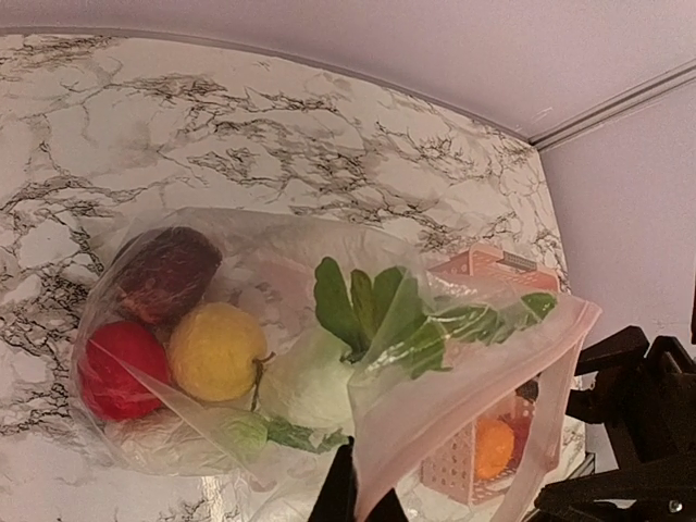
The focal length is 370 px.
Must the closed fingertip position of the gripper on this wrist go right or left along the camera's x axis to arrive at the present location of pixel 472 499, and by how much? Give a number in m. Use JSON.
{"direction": "right", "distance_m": 0.122}

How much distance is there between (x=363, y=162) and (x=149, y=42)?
0.971 ft

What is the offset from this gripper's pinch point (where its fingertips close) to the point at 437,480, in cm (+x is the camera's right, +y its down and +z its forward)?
(9.2, 18.4, 26.5)

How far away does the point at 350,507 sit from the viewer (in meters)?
0.06

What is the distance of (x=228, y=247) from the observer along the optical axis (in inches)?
12.42

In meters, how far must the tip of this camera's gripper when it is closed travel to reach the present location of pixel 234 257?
0.25

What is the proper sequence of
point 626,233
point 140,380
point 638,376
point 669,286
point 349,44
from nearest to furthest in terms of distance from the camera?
point 638,376, point 140,380, point 349,44, point 669,286, point 626,233

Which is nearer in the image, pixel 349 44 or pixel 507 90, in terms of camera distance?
pixel 349 44

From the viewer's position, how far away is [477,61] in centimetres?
48.2

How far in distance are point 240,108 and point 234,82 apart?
3.8 centimetres

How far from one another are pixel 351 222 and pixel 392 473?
1.136 ft

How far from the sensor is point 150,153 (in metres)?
0.30

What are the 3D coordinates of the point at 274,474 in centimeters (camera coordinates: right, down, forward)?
(-7.3, 18.7, 29.3)

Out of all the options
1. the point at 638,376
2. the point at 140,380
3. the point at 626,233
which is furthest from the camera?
the point at 626,233

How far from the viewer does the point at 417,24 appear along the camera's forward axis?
401 mm

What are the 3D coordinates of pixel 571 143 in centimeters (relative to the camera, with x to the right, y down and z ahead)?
(47.9, -27.7, 68.4)

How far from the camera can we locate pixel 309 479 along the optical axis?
0.31m

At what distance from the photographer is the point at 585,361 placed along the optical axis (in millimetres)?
163

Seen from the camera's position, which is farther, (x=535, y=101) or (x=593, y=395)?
(x=535, y=101)

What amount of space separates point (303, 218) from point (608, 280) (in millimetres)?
632

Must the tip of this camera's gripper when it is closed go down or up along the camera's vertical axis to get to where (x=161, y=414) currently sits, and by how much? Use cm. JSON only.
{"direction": "down", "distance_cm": 4.8}

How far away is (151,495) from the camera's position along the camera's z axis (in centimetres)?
23.6

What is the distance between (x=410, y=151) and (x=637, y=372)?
1.312ft

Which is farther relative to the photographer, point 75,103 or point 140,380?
point 75,103

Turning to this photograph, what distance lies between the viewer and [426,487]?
1.225 feet

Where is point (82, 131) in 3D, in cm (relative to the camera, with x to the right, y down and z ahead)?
(-25.7, -12.9, 26.3)

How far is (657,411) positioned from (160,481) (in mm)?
360
